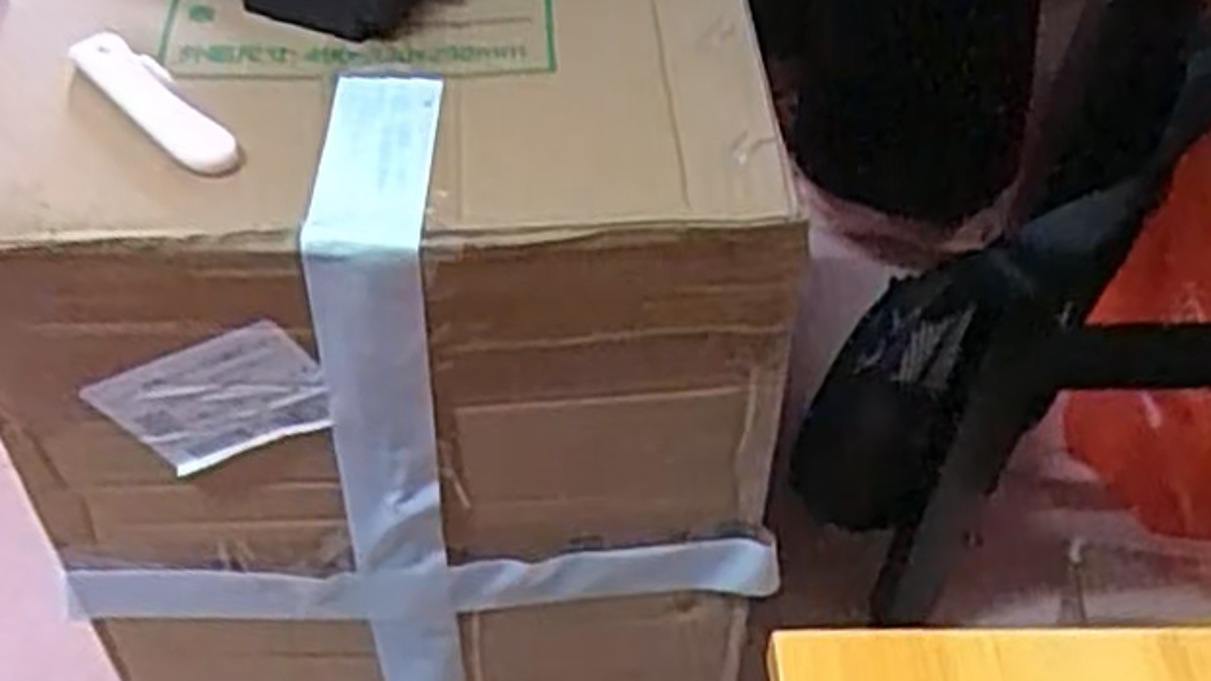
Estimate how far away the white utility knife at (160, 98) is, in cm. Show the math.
Edge pixels: (86, 38), (230, 172)
Actual span parallel to the image plane ≈ 7.8 cm
Span in the image = √((230 − 86)² + (172 − 38)²) = 197 px
Focal length ≈ 1350 px
Distance from the camera = focal length × actual span ÷ span in the image = 1350 × 7.8 ÷ 197 = 53.5 cm
